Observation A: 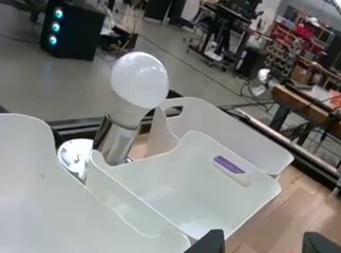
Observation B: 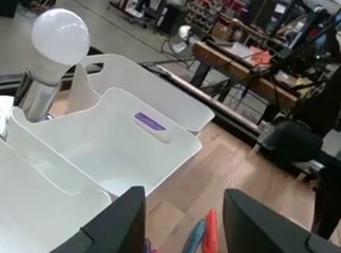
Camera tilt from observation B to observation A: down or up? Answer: up
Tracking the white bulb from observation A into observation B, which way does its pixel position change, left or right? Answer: left
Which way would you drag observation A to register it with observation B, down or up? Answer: up
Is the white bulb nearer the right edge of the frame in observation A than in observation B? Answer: yes
